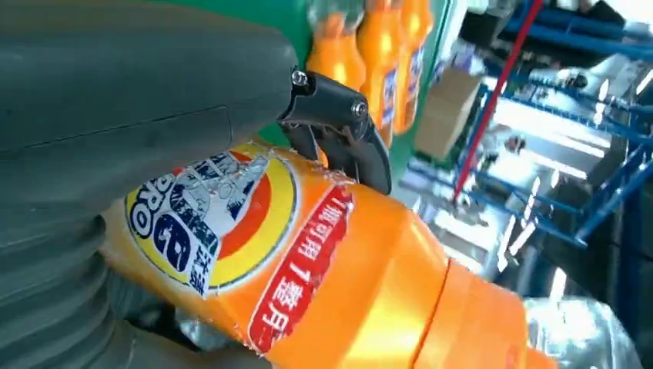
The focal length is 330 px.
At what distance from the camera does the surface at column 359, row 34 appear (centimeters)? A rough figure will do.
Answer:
44
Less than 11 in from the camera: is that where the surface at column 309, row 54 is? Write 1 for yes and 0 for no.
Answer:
0
